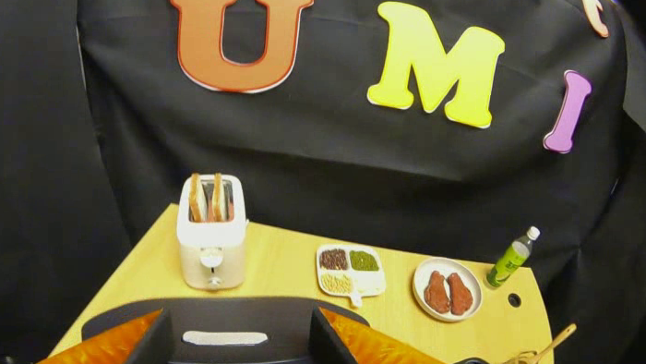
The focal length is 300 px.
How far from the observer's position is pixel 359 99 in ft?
2.139

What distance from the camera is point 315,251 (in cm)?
63.5

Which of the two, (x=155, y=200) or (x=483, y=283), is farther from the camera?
(x=155, y=200)

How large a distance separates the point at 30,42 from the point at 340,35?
702 millimetres

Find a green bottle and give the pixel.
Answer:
(509, 258)

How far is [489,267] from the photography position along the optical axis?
27.05 inches

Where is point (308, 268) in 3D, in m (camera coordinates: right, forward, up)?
(-0.024, 0.589, -0.203)

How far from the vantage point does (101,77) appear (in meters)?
0.542

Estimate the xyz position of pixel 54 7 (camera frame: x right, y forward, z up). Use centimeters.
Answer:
(-56.1, 33.8, 48.3)

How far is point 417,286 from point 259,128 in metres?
0.533

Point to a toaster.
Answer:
[213, 246]

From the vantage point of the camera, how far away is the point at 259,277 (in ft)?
1.770

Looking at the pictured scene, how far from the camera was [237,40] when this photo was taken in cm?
56.8

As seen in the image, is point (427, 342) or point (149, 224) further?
point (149, 224)

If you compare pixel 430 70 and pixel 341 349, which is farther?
pixel 430 70

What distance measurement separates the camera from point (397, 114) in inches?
26.42

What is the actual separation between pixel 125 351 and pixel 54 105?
2.350 feet

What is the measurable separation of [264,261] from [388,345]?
1.652 ft

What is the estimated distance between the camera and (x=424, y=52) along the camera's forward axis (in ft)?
1.945
